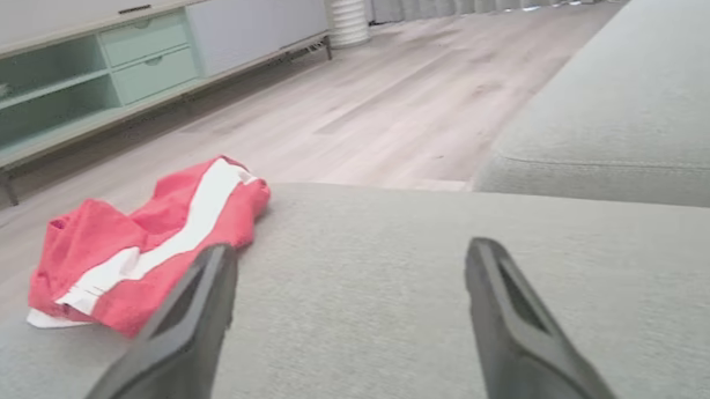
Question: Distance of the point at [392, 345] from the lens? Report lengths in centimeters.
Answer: 30 cm

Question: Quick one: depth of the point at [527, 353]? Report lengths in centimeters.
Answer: 8 cm

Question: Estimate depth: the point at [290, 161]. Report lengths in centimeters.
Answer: 180 cm

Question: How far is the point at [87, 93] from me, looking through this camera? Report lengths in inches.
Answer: 87 in

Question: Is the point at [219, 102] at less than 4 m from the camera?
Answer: Yep

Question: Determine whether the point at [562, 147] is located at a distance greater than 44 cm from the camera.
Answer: Yep

